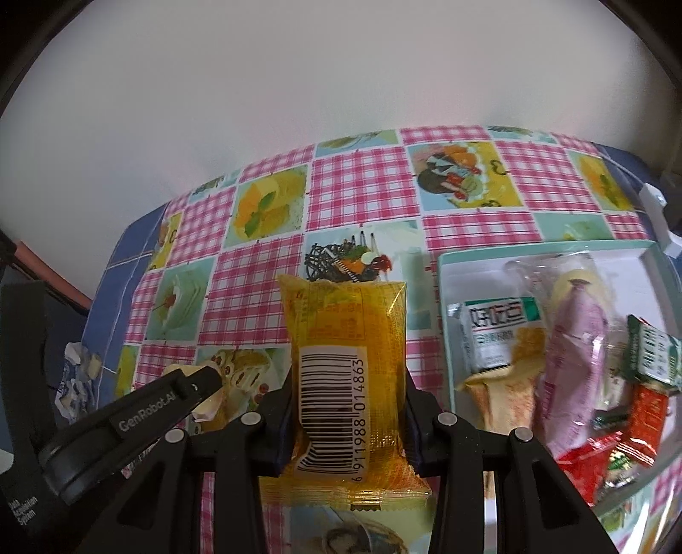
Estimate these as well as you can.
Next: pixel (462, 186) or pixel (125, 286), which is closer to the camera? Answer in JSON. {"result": "pixel (462, 186)"}
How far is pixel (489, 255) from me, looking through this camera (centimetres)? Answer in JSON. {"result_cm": 18.3}
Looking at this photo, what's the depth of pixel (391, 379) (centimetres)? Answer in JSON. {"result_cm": 8.7}
